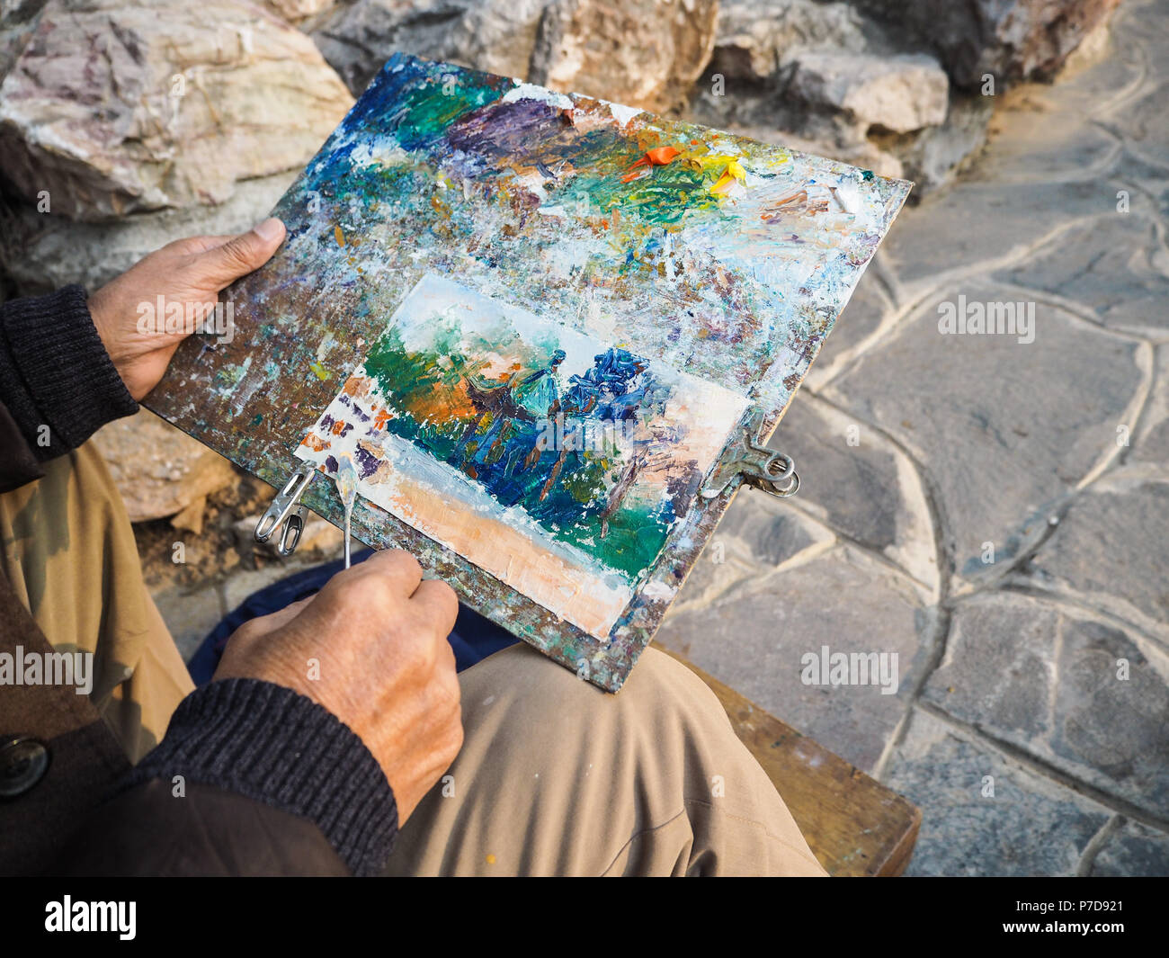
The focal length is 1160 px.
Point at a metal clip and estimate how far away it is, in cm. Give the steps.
Pixel: (753, 464)
Edges: (717, 464), (794, 467)
Span in the image = √((794 − 717)² + (467 − 464)²) = 77 px
Actual span ≈ 3.6 cm
Depth = focal length × actual span ÷ span in the image = 1160 × 3.6 ÷ 77 = 54.2 cm
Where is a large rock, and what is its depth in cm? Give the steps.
Pixel: (875, 88)
Edges: (793, 74), (946, 100)
Span in the image = √((946 − 793)² + (100 − 74)²) = 155 px
Actual span ≈ 17.3 cm
Depth = focal length × actual span ÷ span in the image = 1160 × 17.3 ÷ 155 = 129.5 cm
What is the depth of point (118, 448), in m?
0.931
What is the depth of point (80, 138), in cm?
84.7
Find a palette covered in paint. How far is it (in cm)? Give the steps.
Pixel: (529, 342)
Edges: (166, 417), (868, 260)
Span in the image = √((868 − 166)² + (417 − 260)²) = 719 px
Actual span ≈ 37.1 cm
Depth = focal length × actual span ÷ span in the image = 1160 × 37.1 ÷ 719 = 59.9 cm
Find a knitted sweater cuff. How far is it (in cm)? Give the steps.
Pixel: (281, 763)
Edges: (175, 711), (396, 819)
Span in the image = √((396 − 175)² + (819 − 711)²) = 246 px
Actual span ≈ 9.8 cm
Depth = focal length × actual span ÷ span in the image = 1160 × 9.8 ÷ 246 = 46.2 cm
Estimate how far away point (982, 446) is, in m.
1.029
